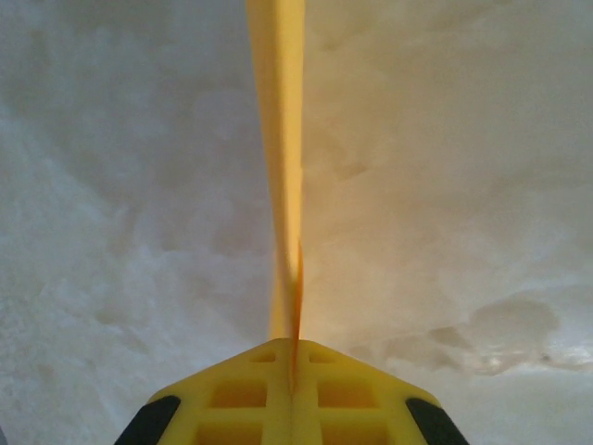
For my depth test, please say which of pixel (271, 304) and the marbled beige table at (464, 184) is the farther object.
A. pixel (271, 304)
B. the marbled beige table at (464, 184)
A.
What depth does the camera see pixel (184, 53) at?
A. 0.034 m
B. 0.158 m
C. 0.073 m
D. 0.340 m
B.
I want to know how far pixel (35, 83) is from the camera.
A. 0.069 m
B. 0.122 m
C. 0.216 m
C.
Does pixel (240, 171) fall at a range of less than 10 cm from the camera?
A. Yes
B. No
B.
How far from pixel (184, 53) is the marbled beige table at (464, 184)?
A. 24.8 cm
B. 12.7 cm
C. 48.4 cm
B.
